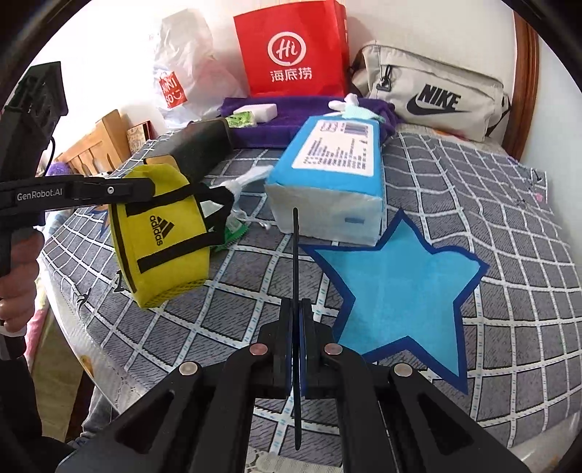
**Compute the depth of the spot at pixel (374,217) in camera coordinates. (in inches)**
6.2 in.

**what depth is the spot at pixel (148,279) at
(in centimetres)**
13.2 cm.

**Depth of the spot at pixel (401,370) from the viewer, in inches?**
2.6 in.

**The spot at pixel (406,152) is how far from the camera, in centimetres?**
28.2 cm.

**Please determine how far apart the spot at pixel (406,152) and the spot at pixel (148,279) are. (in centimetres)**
34.7 cm.

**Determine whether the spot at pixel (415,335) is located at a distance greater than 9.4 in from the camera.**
No.

